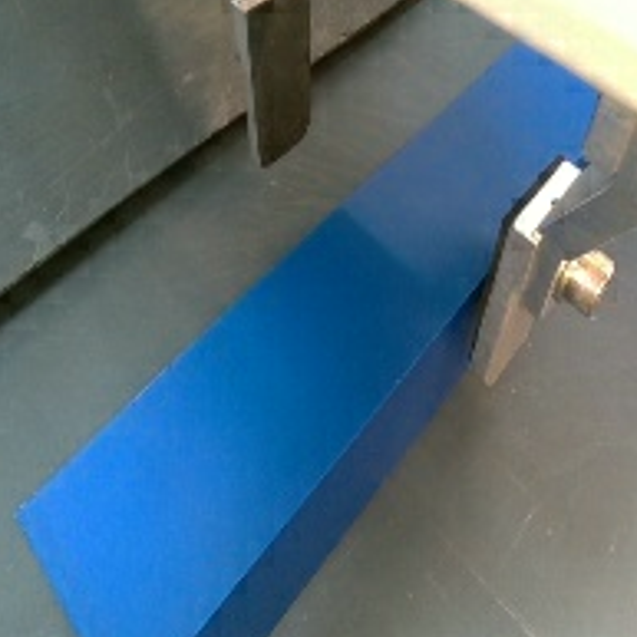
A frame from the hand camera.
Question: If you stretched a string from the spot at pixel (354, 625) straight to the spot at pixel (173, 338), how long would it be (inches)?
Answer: about 3.3 in

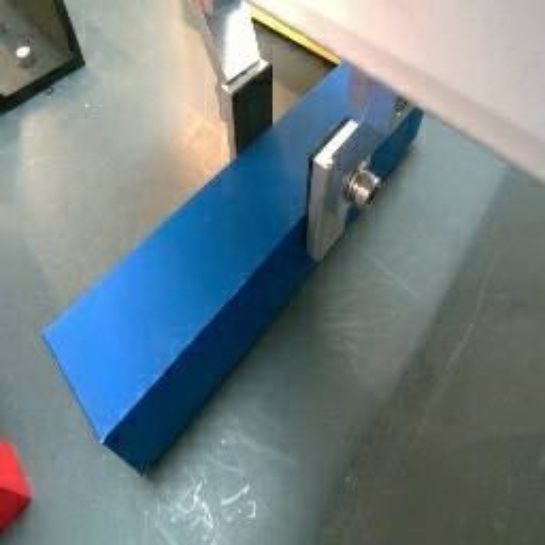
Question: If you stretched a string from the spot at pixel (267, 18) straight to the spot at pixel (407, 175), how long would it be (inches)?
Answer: about 6.2 in

